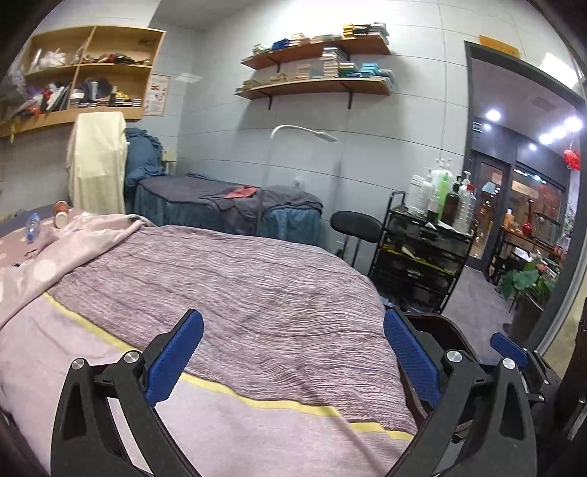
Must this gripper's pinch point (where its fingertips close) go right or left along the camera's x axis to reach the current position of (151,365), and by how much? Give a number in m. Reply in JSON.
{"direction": "left", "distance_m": 0.052}

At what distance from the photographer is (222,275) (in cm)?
41.6

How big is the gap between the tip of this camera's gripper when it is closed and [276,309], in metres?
0.261

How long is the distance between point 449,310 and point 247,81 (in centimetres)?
278.8

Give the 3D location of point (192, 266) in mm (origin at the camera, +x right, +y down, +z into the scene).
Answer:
(-212, 42, 436)

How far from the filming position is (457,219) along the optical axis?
65.9 cm

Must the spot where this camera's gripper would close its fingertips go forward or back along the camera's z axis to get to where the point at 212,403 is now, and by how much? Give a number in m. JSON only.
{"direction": "forward", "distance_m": 0.037}

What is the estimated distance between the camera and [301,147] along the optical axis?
1473 millimetres

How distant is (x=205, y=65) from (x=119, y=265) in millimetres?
2876

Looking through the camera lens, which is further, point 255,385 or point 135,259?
point 135,259

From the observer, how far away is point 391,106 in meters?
1.050

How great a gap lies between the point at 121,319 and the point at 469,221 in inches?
38.74

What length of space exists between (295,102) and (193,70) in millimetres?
2053

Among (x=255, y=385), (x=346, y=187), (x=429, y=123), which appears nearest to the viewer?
(x=255, y=385)

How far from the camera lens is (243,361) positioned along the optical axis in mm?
272

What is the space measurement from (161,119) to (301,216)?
249.2 cm

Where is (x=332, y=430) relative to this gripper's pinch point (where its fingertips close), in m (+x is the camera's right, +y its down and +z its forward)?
(0.034, 0.129, 0.018)

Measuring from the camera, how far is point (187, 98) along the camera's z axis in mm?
2260

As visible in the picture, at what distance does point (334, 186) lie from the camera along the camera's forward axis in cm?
139.2

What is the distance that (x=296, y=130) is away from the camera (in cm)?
146.3

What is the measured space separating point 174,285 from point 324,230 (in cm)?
121.1

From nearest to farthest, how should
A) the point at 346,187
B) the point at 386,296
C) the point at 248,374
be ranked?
the point at 248,374, the point at 386,296, the point at 346,187

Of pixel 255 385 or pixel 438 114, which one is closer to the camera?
pixel 255 385

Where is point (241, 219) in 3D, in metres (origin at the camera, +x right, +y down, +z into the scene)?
(-0.224, -0.113, 0.933)

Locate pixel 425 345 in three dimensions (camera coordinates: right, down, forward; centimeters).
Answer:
(5.4, 4.1, 7.4)

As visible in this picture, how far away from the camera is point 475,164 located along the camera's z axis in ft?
9.692

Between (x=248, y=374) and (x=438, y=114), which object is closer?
(x=248, y=374)
